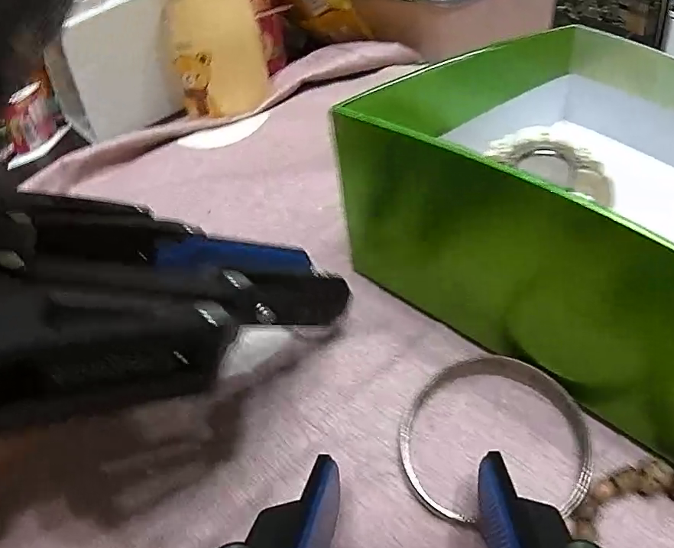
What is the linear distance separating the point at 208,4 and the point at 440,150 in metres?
0.26

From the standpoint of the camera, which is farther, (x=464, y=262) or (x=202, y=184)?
(x=202, y=184)

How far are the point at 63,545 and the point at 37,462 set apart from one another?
0.04m

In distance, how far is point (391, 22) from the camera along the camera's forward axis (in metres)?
0.39

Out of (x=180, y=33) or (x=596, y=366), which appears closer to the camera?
(x=596, y=366)

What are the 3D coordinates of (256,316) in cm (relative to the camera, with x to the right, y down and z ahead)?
(-2.2, 1.1, 12.9)

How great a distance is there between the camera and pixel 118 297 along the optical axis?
89 mm

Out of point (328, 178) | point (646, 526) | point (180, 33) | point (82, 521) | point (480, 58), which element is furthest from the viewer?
point (180, 33)

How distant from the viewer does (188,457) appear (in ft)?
0.47

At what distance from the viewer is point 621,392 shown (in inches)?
4.60

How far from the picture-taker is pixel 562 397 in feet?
0.45

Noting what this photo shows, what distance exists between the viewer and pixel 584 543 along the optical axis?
64 mm

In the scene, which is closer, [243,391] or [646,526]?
[646,526]

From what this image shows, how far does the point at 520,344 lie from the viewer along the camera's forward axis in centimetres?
14.2

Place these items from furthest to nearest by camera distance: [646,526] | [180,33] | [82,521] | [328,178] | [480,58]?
[180,33]
[328,178]
[480,58]
[82,521]
[646,526]

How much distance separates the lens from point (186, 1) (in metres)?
0.28

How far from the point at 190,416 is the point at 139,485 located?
0.03 m

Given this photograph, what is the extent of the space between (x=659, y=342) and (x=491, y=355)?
6.2 centimetres

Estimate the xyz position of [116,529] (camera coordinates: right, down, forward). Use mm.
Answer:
(-76, 79, 126)

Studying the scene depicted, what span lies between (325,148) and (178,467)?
0.661ft

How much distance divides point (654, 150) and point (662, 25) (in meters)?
1.65

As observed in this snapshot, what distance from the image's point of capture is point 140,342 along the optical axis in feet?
0.27

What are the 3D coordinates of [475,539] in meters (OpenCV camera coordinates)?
(0.037, 0.073, 0.111)
